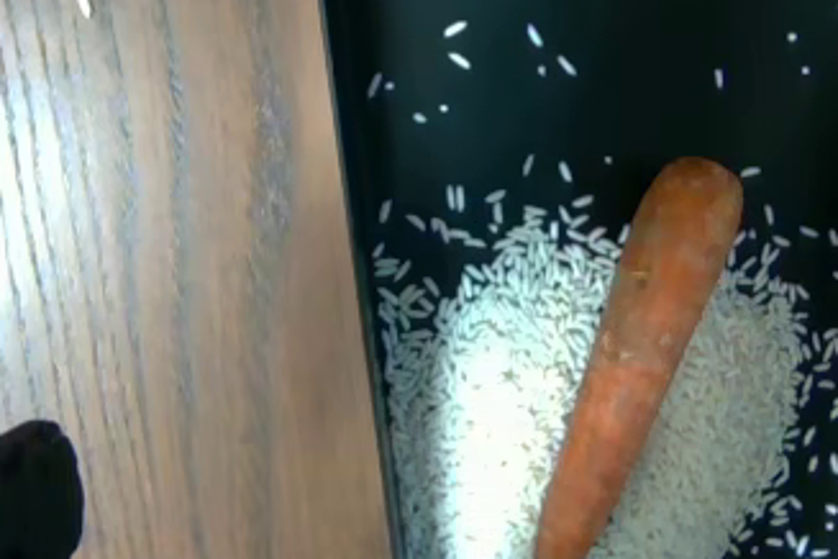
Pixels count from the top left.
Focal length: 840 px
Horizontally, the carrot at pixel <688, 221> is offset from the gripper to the right.
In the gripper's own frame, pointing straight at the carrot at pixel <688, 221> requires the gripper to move down.
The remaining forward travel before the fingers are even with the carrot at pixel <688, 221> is 0.123m.
